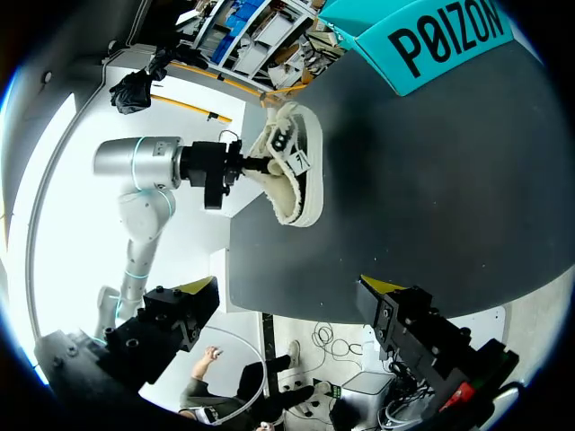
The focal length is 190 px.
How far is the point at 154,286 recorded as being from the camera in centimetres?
115.5

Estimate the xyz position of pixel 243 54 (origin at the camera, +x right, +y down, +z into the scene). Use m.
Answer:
(-0.484, -1.696, 1.442)

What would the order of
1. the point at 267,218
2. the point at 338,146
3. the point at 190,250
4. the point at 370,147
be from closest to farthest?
the point at 370,147
the point at 338,146
the point at 267,218
the point at 190,250

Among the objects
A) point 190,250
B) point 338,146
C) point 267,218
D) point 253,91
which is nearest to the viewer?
point 338,146

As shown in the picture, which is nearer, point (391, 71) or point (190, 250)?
point (391, 71)

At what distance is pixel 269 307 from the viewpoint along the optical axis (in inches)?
18.73

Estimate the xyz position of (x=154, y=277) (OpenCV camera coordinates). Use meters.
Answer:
(-1.083, 0.517, 1.170)

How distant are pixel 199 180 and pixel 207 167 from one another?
31 millimetres

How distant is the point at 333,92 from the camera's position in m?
0.427

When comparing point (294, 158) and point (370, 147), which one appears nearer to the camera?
point (294, 158)

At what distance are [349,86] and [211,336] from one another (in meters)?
1.898

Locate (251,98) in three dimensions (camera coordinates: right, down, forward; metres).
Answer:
(-0.491, -1.479, 2.078)

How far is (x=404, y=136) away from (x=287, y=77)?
93.32 inches

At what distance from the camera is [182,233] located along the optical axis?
1.401 m

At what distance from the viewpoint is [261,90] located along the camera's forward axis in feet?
7.014

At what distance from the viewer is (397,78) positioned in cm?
22.7

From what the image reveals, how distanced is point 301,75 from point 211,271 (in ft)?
7.739

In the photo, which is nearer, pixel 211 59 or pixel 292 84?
pixel 211 59

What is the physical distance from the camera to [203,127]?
1679mm

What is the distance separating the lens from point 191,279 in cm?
136.1

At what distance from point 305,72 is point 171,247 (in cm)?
219.7

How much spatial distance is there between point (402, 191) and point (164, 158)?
378 mm

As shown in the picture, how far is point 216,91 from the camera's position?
1.767 m
